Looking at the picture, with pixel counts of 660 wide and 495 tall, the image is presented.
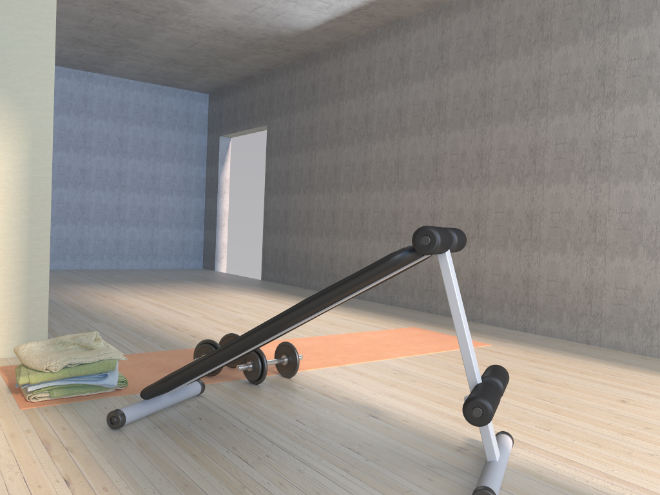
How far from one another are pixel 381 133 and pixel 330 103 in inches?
39.5

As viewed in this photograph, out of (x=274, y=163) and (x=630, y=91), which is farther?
(x=274, y=163)

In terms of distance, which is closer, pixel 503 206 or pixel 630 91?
pixel 630 91

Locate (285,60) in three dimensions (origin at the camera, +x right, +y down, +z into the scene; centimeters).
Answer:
(-54, -230, 702)

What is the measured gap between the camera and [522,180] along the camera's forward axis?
4.40 metres

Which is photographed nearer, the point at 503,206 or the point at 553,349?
the point at 553,349

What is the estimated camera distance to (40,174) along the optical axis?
2.96 meters

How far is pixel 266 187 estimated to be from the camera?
24.8 feet

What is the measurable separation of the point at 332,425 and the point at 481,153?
3.22 metres

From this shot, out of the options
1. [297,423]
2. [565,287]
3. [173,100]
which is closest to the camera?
[297,423]

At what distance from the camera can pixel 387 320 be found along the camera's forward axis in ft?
15.3

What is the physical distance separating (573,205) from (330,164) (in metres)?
2.99

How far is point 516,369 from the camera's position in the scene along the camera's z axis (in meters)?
3.13

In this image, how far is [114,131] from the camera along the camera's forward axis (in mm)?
8236

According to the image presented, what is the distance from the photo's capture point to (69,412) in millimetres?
2134

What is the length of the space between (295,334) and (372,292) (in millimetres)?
2050

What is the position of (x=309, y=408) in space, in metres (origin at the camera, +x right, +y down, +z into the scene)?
(-0.08, 0.65, 2.30)

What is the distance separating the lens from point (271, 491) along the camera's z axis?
5.16 feet

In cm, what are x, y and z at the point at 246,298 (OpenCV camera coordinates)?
(-82, 50, 563)

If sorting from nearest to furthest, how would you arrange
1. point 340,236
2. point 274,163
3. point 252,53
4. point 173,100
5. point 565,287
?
point 565,287 < point 340,236 < point 252,53 < point 274,163 < point 173,100

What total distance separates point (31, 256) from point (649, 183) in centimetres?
367

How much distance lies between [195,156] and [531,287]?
6155 millimetres

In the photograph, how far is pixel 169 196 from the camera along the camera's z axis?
8.77 m
